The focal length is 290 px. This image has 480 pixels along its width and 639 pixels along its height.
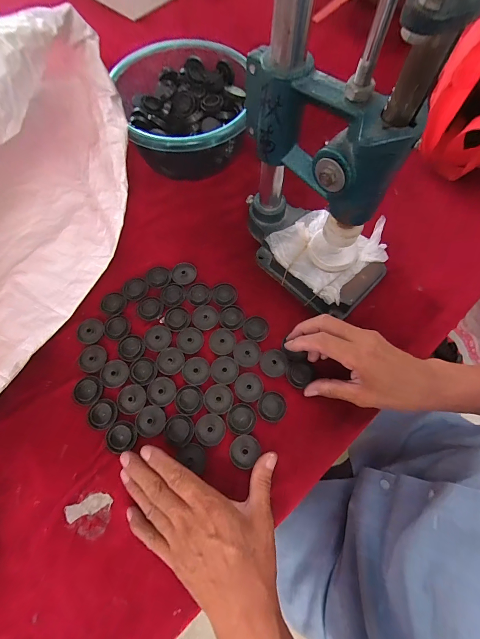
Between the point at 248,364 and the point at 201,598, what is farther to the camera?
the point at 248,364

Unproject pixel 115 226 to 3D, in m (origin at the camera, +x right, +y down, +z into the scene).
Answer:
(-0.168, -0.127, 0.395)

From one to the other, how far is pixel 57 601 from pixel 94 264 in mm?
361

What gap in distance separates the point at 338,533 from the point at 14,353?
474 millimetres

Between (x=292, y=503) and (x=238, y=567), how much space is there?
0.275 ft

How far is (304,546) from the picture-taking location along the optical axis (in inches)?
16.28

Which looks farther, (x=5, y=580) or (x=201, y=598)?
(x=5, y=580)

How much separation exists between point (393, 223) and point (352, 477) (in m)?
0.37

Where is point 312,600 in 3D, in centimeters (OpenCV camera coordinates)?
(9.4, 36.4, 37.8)

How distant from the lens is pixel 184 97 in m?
0.43

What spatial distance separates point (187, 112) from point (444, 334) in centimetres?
46.0

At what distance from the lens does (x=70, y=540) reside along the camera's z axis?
0.29 m

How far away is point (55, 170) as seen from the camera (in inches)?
18.51

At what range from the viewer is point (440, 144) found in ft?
1.66

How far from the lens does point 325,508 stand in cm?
42.5

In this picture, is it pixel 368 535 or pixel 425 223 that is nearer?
pixel 368 535

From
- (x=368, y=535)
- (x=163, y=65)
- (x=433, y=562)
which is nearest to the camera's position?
(x=433, y=562)

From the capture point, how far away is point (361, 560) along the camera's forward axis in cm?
35.2

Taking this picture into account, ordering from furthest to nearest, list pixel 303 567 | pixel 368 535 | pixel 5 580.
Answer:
pixel 303 567 → pixel 368 535 → pixel 5 580

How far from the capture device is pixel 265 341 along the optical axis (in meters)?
0.36

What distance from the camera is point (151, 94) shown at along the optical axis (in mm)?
461

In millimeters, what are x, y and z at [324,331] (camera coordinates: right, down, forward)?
(91, 13, 315)

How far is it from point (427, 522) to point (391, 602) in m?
0.11
